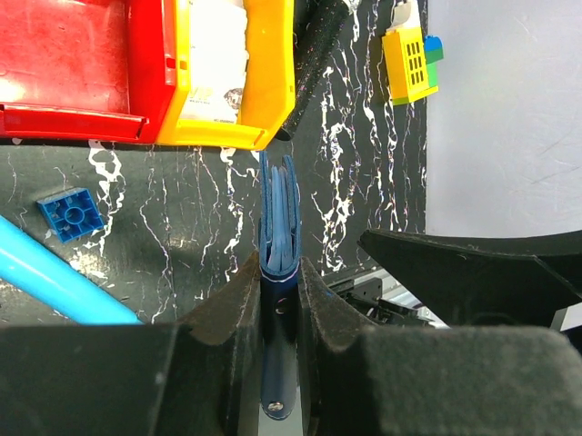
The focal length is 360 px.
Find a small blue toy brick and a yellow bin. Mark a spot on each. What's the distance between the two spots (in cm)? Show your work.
Small blue toy brick: pixel (69, 211), depth ~ 27.2 cm
Yellow bin: pixel (269, 86), depth ~ 35.7 cm
Difference across the image ~ 19.7 cm
Depth difference = 35.7 - 27.2 = 8.5 cm
Distance = sqrt(difference across the image**2 + depth difference**2) = sqrt(19.7**2 + 8.5**2) = 21.5 cm
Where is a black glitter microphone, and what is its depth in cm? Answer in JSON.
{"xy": [312, 54], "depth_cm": 41.9}
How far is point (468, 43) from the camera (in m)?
0.607
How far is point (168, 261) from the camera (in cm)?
36.3
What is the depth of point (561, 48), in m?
0.518
